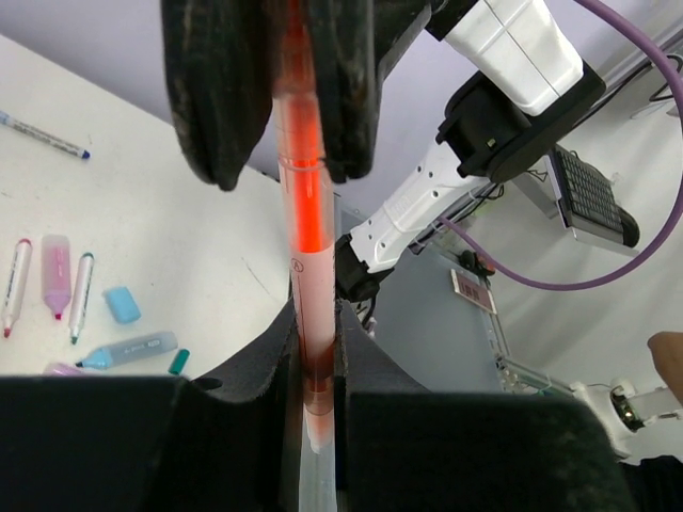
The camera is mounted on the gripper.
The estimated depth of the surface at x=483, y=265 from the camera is 1123 mm.
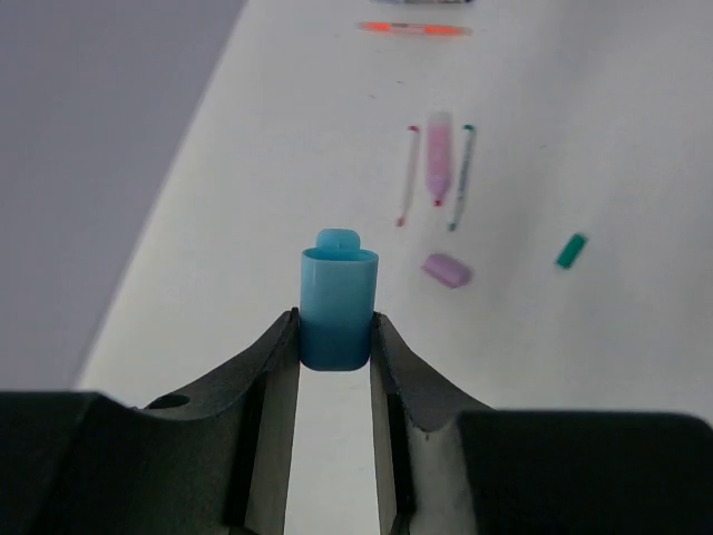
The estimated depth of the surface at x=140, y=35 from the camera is 560 mm.
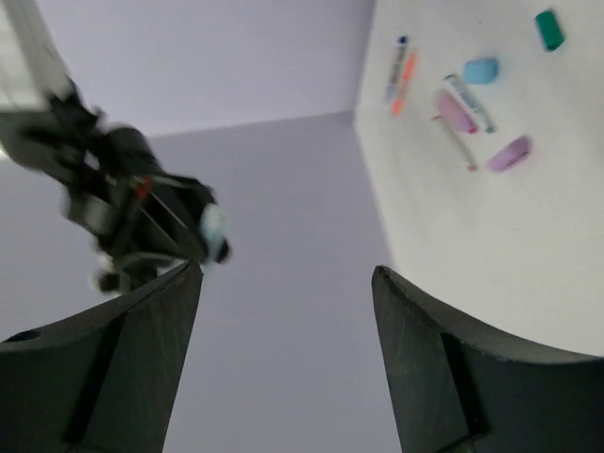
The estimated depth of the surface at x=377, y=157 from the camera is 809 mm.
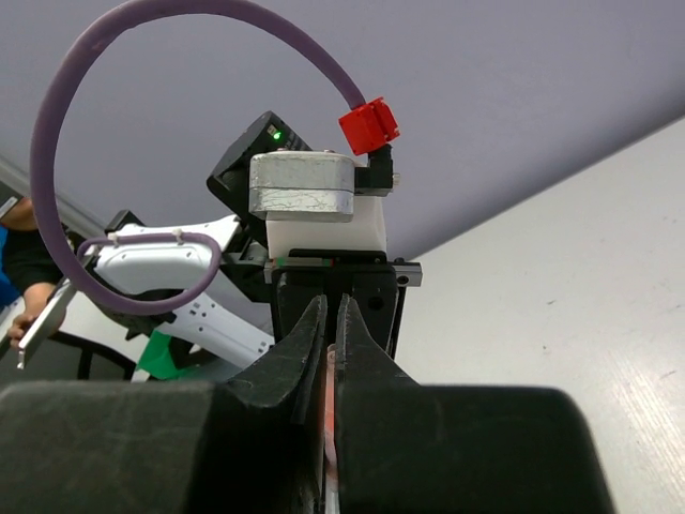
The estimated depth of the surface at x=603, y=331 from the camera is 538 mm.
